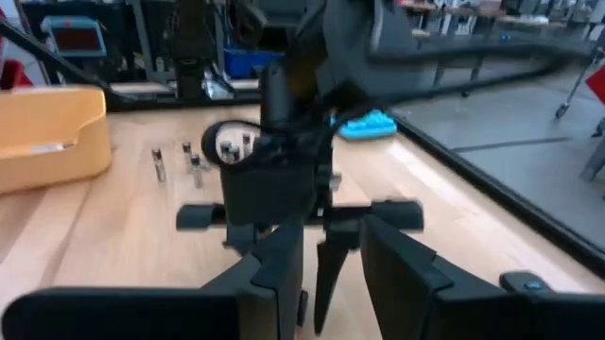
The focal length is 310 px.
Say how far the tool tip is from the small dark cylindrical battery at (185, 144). approx. 33.1 centimetres
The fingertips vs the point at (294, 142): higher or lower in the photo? lower
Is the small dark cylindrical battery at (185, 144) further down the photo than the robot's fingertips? no
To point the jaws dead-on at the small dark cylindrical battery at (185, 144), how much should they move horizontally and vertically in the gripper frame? left: 16.3 centimetres, then down: 5.1 centimetres
